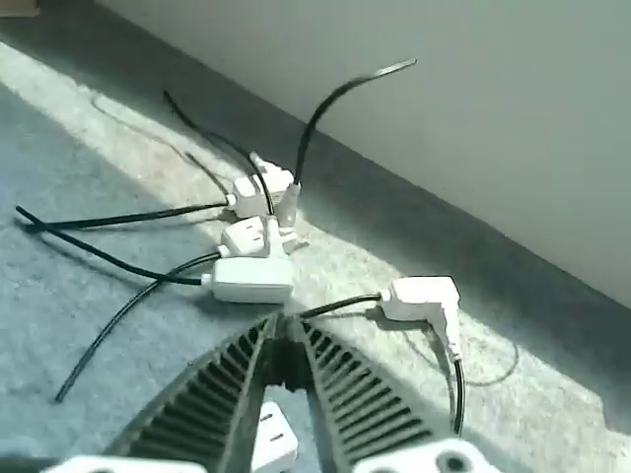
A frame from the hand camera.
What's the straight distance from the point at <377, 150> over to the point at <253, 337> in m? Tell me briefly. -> It comes to 0.367m.
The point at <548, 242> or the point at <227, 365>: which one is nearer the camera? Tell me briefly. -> Going with the point at <227, 365>.
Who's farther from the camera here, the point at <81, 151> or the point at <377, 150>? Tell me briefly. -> The point at <377, 150>, it's more distant.
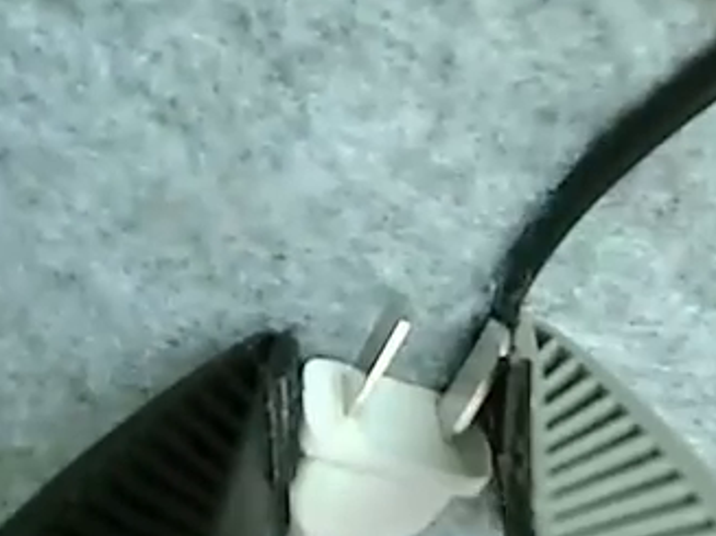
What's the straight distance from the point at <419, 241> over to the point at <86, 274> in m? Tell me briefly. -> It comes to 0.039m.
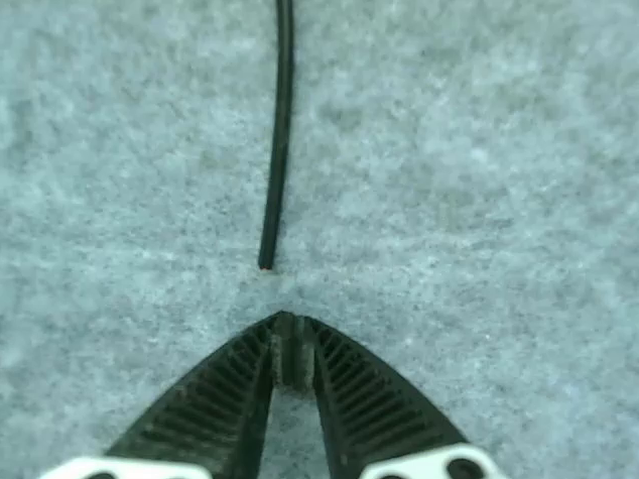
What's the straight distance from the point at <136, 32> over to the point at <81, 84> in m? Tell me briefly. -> It comes to 0.022m.
